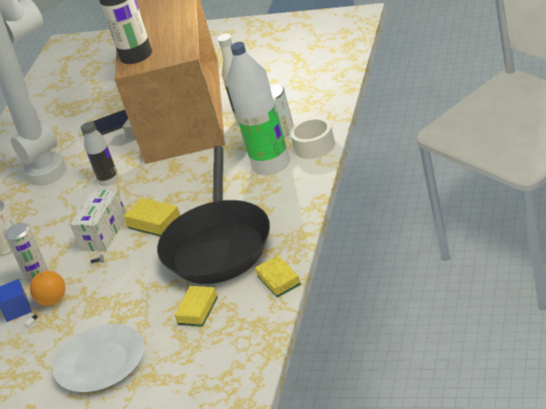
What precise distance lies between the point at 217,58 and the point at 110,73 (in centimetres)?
30.1

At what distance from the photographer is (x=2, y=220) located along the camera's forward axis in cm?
278.3

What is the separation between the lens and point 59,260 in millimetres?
2766

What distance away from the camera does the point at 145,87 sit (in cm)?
286.3

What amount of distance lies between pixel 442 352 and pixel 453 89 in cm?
133.8

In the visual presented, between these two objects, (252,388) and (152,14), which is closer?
(252,388)

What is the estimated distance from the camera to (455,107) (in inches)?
146.61

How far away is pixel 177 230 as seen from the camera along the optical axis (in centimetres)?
270.5

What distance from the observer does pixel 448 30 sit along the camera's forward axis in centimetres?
496.9

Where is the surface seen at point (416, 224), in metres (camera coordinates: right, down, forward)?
(0.457, 0.064, 4.080)

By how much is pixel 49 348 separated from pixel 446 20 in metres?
2.906

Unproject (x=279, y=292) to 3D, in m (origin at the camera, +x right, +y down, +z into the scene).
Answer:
(0.012, 0.172, 2.497)

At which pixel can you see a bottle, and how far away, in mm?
(99, 155), 2900 mm

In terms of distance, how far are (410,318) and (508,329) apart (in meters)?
0.291

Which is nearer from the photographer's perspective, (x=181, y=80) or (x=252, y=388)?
(x=252, y=388)

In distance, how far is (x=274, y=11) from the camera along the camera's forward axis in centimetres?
459.5

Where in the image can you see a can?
(26, 250)

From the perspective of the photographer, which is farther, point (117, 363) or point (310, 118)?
point (310, 118)

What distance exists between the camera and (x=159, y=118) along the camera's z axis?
291.5 cm
